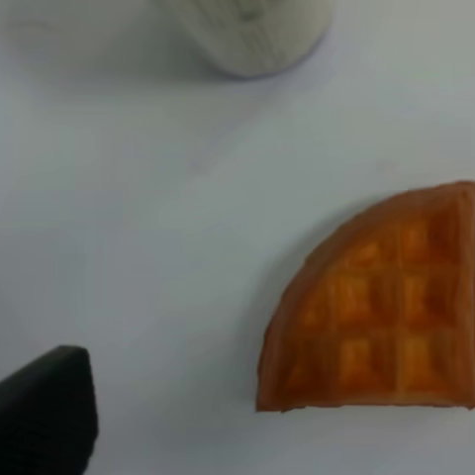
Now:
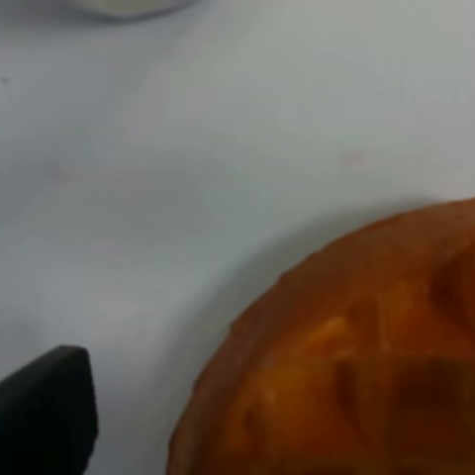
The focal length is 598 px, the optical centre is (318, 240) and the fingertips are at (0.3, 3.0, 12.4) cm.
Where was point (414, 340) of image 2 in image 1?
[416, 259]
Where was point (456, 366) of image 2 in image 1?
[442, 276]
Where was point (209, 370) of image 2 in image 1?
[291, 286]
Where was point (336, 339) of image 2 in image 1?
[371, 258]
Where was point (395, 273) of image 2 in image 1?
[406, 218]
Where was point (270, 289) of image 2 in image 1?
[331, 234]
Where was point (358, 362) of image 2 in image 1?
[384, 272]
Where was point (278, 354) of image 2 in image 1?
[338, 265]
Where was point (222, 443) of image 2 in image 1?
[303, 319]
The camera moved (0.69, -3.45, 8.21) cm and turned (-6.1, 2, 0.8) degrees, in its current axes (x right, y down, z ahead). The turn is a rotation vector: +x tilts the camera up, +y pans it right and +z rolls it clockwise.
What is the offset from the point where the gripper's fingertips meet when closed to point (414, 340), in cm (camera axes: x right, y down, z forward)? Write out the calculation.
Match in image 1: (416, 259)
Lens distortion: small
With the camera's turn undone = (416, 259) rotated by (6.1, -2, -0.8) degrees = (395, 194)
Parallax in y = 194 - 340 = -146 px
Pixels from centre = 194 - 240 = -46 px
Depth = (focal length × move down - pixels from centre × move ahead) / parallax = (598 × (-3.45) - (-46) × 8.21) / (-146) = (-2063.1 - (-377.66)) / (-146) = -1685.44 / (-146) = 11.5 cm
Right of the camera = (x - centre x) × depth / focal length = (414 - 318) × 11.5 / 598 = 1.8 cm
Down from the camera = (y - centre y) × depth / focal length = (340 - 240) × 11.5 / 598 = 1.9 cm
From the fingertips = (right, down, depth) - fingertips = (1.8, 1.9, 11.5) - (0.3, 3.0, 12.4) = (1.5, -1.1, -0.9) cm
Between the fingers? maybe
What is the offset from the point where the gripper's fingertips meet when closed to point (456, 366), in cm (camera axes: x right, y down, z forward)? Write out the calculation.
Match in image 1: (442, 276)
Lens distortion: small
With the camera's turn undone = (442, 276) rotated by (6.1, -2, -0.8) degrees = (420, 211)
Parallax in y = 211 - 366 = -155 px
Pixels from centre = 211 - 240 = -29 px
Depth = (focal length × move down - pixels from centre × move ahead) / parallax = (598 × (-3.45) - (-29) × 8.21) / (-155) = (-2063.1 - (-238.09)) / (-155) = -1825.01 / (-155) = 11.8 cm
Right of the camera = (x - centre x) × depth / focal length = (456 - 318) × 11.8 / 598 = 2.7 cm
Down from the camera = (y - centre y) × depth / focal length = (366 - 240) × 11.8 / 598 = 2.5 cm
From the fingertips = (right, down, depth) - fingertips = (2.7, 2.5, 11.8) - (0.3, 3.0, 12.4) = (2.4, -0.5, -0.6) cm
Between the fingers? maybe
